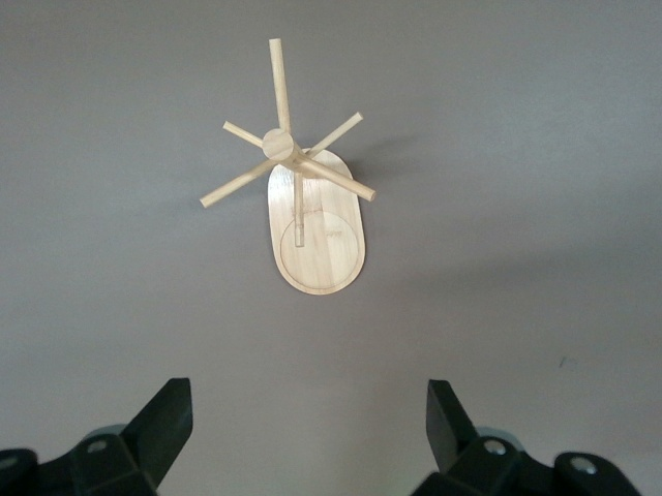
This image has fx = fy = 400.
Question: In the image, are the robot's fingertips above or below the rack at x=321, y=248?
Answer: Below.

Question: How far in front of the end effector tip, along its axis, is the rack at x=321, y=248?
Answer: Approx. 44.6 centimeters.

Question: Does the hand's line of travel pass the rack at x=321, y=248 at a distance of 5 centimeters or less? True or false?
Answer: True.

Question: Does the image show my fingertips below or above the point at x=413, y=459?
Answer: Above.

